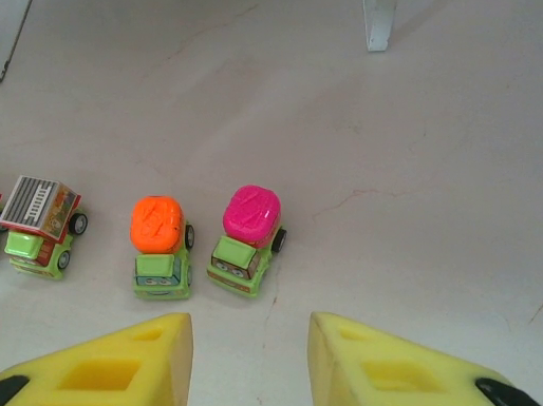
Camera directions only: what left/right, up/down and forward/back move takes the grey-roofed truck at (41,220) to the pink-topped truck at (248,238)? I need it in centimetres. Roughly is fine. right by 11 cm; down by 1 cm; back by 2 cm
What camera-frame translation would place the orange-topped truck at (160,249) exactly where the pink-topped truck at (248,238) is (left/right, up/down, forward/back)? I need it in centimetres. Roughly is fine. right by 4 cm; up by 1 cm; back by 0 cm
